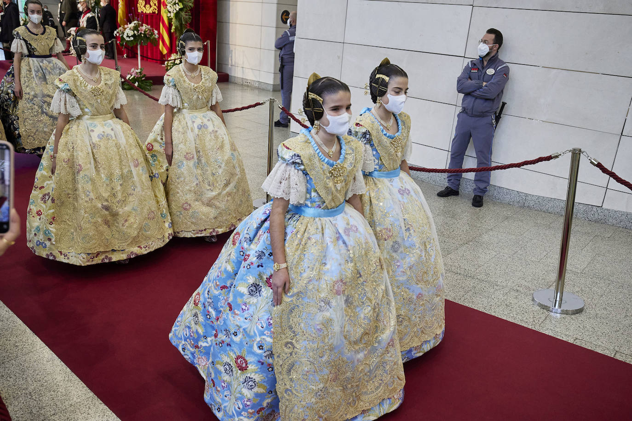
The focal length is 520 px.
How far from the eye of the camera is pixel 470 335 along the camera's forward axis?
10.8ft

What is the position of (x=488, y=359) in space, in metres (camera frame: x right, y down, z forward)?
(1.02, 0.88, 3.07)

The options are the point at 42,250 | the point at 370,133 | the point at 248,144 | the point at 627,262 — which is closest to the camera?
the point at 370,133

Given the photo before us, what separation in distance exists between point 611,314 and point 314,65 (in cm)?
526

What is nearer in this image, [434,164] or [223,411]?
[223,411]

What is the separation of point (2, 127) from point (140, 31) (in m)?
6.10

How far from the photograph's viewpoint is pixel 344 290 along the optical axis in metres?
2.19

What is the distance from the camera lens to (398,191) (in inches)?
114

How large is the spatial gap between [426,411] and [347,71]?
5.38m

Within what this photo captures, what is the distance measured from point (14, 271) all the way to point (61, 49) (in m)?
3.32

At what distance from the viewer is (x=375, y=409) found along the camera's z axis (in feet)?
8.09

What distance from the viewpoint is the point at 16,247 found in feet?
13.7

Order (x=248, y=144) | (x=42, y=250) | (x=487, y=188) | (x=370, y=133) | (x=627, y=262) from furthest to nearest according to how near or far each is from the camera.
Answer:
(x=248, y=144) → (x=487, y=188) → (x=627, y=262) → (x=42, y=250) → (x=370, y=133)

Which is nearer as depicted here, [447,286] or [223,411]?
[223,411]

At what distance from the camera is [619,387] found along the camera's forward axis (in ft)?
9.47

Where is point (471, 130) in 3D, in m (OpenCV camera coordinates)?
(1.71, -0.88, 5.71)

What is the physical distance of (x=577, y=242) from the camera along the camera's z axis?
4.85 m

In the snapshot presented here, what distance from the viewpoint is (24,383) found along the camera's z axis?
2643 mm

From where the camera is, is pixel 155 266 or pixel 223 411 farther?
pixel 155 266

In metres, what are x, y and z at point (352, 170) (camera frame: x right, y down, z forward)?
(0.16, -0.18, 2.34)

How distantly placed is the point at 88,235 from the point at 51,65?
10.7 feet

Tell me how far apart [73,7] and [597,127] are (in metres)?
13.1

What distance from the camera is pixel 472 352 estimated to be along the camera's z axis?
3.13m
